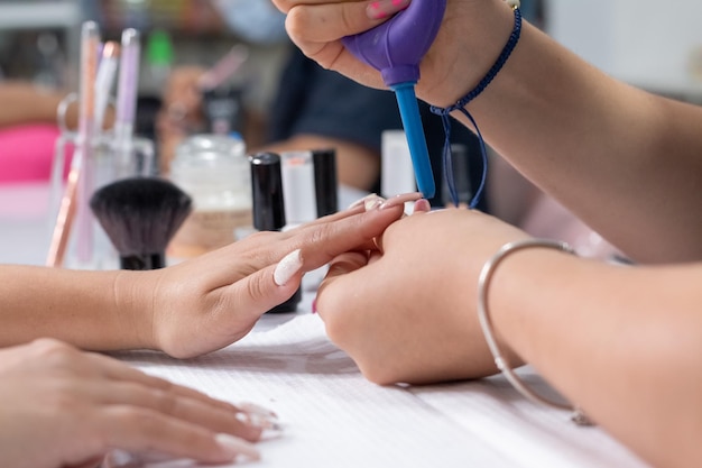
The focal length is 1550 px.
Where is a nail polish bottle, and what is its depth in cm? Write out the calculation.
Position in the image: (270, 207)
Edge pixels: (261, 153), (287, 311)
Size in pixels = √((287 - 261)² + (311 - 153)²) = 160 px
Actual size ≈ 7.5 cm
Depth = focal length · actual size / size in pixels = 1550 · 7.5 / 160 = 72.7 cm
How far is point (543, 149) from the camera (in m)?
0.69
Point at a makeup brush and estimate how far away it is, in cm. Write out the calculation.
Position in the image: (140, 218)
Edge pixels: (132, 177), (150, 268)
Size in pixels = √((150 - 132)² + (268 - 177)²) = 93 px
Actual size ≈ 4.4 cm
Depth = focal length · actual size / size in pixels = 1550 · 4.4 / 93 = 73.3 cm
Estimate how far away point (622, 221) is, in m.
0.70
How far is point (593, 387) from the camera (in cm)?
50.3
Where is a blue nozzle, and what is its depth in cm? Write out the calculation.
Position in the image: (415, 137)
Edge pixels: (403, 83), (430, 198)
Size in pixels = √((430 - 403)² + (198 - 83)²) = 118 px
Actual size ≈ 4.9 cm
Depth = focal length · actual size / size in pixels = 1550 · 4.9 / 118 = 64.4 cm
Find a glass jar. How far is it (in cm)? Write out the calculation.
Position in the image: (211, 192)
Edge pixels: (203, 253), (218, 135)
Size in pixels = √((218 - 203)² + (253 - 135)²) = 119 px
Actual size ≈ 6.7 cm
Depth = focal length · actual size / size in pixels = 1550 · 6.7 / 119 = 87.3 cm
